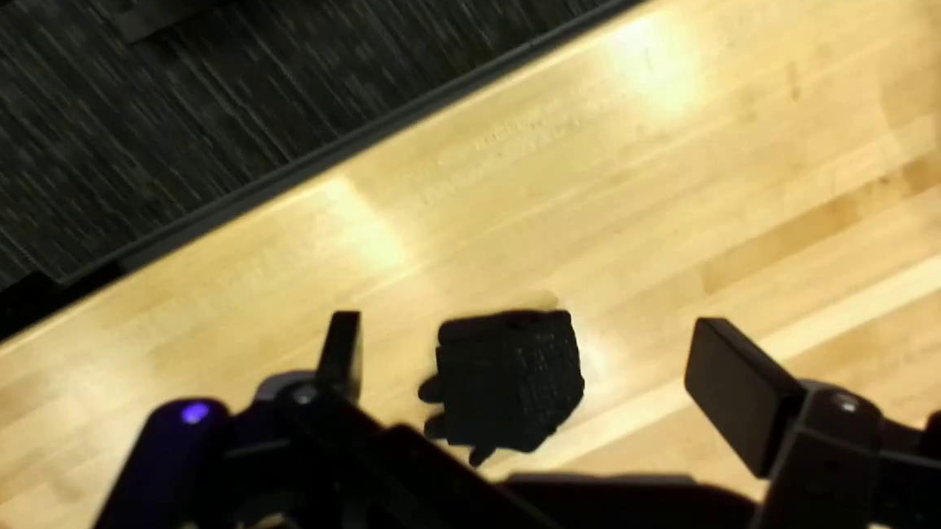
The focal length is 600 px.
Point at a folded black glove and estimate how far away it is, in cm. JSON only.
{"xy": [508, 381], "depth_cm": 41.7}
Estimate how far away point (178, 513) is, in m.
0.08
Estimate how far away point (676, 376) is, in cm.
45.5
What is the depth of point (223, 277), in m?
0.41
